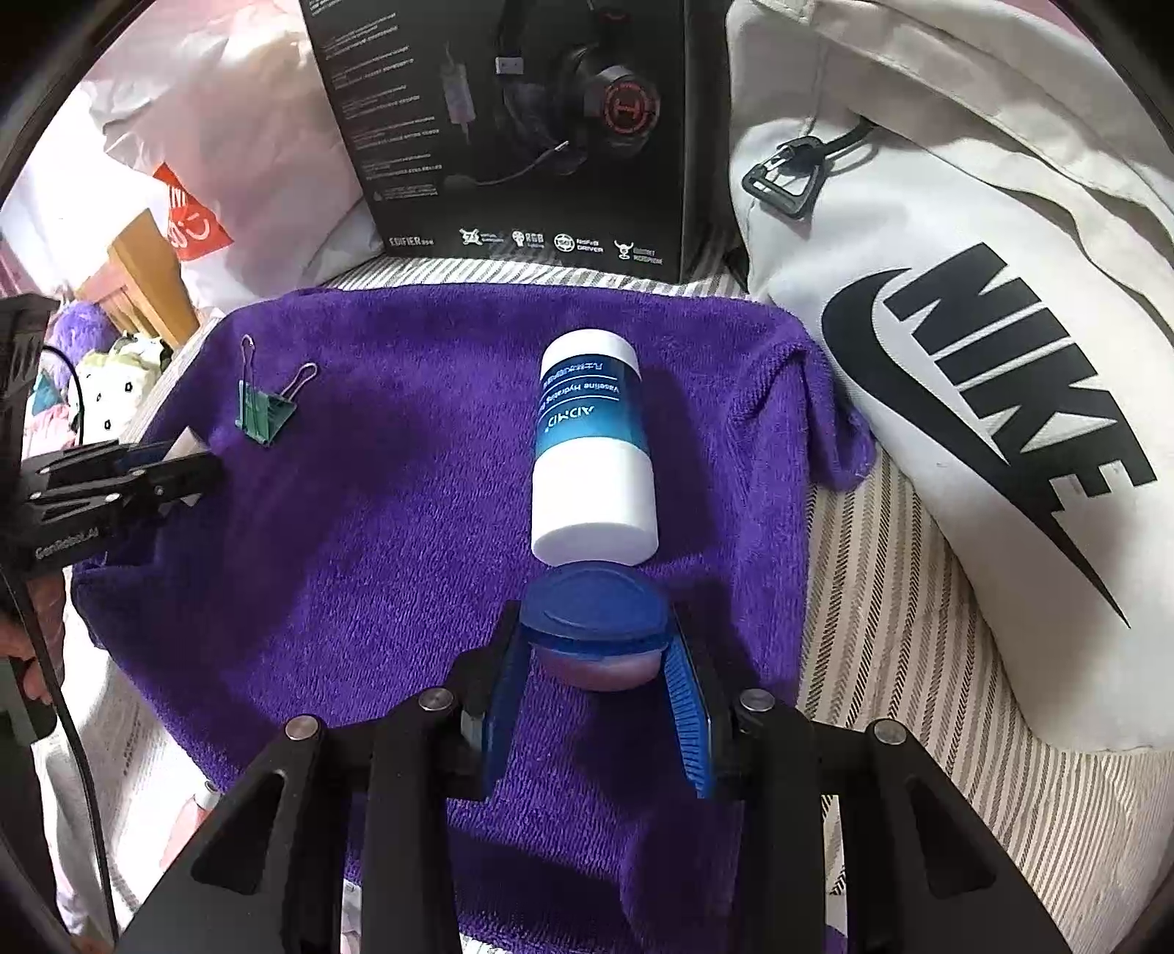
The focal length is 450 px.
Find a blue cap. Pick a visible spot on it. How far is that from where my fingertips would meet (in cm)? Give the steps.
Where the fingertips would meet: pixel (600, 624), depth: about 12.9 cm
Blue cap: pixel (593, 607), depth: about 10.1 cm
Forward = object depth - fingertip depth = 10.1 - 12.9 = -2.8 cm
Right of the fingertips: about -0.2 cm
Down from the fingertips: about -1.2 cm
Distance = sqrt(forward^2 + right^2 + down^2) = sqrt((-2.8)^2 + (-0.2)^2 + (-1.2)^2) = 3.1 cm
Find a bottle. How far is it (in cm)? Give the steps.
Position in the image: (593, 465)
Opposite edges: (535, 447), (647, 446)
Size in pixels = sqrt((647 - 535)^2 + (447 - 446)^2) = 112 px
Actual size: about 3.2 cm
Depth = focal length * actual size / size in pixels = 450 * 3.2 / 112 = 12.9 cm
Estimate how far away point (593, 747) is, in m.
0.113
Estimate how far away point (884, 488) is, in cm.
15.0
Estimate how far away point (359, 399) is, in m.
0.187
